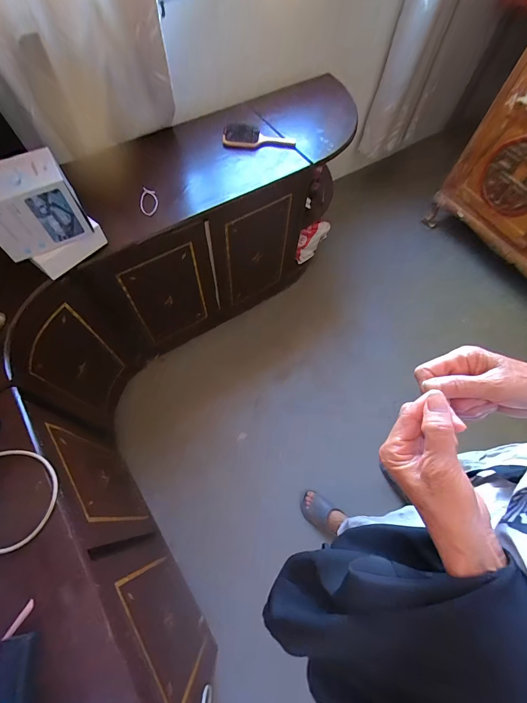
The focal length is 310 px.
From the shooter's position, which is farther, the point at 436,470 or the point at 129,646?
the point at 129,646

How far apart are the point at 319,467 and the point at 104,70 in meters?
1.619

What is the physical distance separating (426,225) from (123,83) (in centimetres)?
191.5

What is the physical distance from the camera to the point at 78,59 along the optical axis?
80.5 centimetres

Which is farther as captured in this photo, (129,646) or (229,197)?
(229,197)

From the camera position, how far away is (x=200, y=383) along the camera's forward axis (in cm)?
144.6

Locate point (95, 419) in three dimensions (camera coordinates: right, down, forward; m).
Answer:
(-0.568, 0.236, 1.002)

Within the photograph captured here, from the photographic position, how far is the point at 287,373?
152.6cm

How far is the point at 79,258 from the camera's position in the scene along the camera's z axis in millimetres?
810

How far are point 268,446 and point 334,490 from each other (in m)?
0.392

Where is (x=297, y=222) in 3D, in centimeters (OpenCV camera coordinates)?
(15.8, -61.2, 154.5)

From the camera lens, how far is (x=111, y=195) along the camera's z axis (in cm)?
122.7

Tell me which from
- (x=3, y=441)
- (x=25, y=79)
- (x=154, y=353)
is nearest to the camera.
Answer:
(x=3, y=441)

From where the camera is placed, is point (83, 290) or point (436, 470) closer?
point (436, 470)

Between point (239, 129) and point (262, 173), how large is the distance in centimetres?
16.7

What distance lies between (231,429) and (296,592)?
1065 millimetres

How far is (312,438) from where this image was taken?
149.4 centimetres

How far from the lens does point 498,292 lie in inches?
72.29

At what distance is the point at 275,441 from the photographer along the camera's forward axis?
149.8cm

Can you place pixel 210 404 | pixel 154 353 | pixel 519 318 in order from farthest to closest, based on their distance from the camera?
pixel 519 318
pixel 210 404
pixel 154 353

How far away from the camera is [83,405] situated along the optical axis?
3.118ft

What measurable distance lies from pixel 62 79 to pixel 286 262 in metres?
1.117

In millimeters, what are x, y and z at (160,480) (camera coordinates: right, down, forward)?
(-467, 592, 1332)
